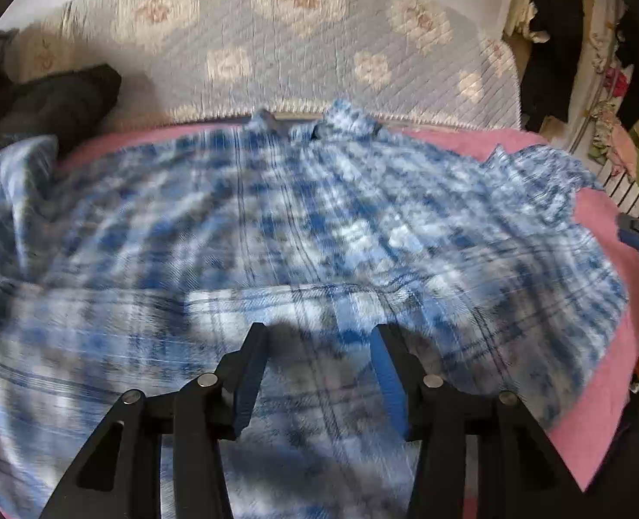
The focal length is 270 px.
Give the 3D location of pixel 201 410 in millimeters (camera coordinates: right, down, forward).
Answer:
(-32, 42, 60)

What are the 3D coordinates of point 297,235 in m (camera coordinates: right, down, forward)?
(-0.016, -0.018, 0.199)

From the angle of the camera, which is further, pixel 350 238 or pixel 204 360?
pixel 350 238

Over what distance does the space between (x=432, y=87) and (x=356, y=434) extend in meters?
0.68

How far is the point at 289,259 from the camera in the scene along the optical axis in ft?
0.58

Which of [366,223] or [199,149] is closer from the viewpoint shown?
[366,223]

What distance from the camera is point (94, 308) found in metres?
0.10

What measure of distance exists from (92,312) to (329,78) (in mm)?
535

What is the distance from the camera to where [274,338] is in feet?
0.37

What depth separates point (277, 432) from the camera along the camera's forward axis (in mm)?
91

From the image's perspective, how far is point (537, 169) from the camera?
35.7 centimetres

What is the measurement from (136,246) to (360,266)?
0.16 metres

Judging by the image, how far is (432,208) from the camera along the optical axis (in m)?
0.22

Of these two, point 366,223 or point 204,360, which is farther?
point 366,223

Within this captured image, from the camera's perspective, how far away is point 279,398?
0.326 feet

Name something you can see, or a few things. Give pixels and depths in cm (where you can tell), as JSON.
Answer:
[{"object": "gray quilted cover", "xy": [319, 54], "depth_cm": 41.8}, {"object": "big blue checked shirt", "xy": [301, 240], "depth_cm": 19.4}, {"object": "pink blanket", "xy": [596, 396]}]

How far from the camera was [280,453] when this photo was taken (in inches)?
3.41

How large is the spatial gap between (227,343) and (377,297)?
73 millimetres
